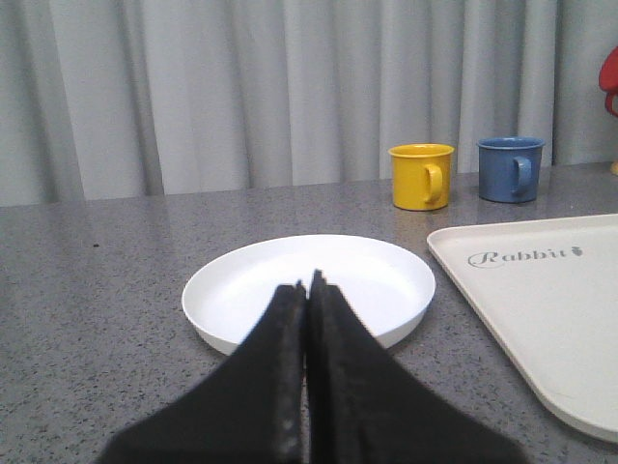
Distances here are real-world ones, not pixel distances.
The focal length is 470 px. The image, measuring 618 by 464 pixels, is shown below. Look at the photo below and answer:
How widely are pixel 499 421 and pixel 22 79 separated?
72.6 centimetres

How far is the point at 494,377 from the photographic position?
10.43 inches

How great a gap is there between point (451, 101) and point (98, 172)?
538mm

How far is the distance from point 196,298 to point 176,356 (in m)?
0.054

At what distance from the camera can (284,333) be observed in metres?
0.094

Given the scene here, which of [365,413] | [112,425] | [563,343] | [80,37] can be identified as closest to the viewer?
[365,413]

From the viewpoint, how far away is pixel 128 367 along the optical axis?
300mm

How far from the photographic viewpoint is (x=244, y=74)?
0.691 meters

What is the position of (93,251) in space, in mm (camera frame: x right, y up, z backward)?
(-233, -44, -513)

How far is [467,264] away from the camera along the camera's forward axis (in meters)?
0.407

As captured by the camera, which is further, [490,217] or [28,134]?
[28,134]

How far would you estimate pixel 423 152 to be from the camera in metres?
0.599

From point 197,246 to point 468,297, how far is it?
0.956ft

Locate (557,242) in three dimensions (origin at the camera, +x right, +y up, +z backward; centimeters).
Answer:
(22.6, -2.9, -43.5)

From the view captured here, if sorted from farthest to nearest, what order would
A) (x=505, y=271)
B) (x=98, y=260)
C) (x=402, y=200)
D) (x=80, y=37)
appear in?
(x=80, y=37)
(x=402, y=200)
(x=98, y=260)
(x=505, y=271)

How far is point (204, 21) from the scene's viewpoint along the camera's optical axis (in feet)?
2.148

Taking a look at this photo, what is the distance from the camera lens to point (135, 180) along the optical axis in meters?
0.720

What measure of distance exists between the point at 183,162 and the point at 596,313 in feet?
1.852

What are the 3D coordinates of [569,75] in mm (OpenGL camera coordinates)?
(380, 197, -699)

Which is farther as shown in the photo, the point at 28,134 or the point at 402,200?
the point at 28,134

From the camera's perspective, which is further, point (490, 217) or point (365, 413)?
point (490, 217)

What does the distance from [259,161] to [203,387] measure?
0.665 m

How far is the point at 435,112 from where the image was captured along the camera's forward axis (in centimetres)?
71.6
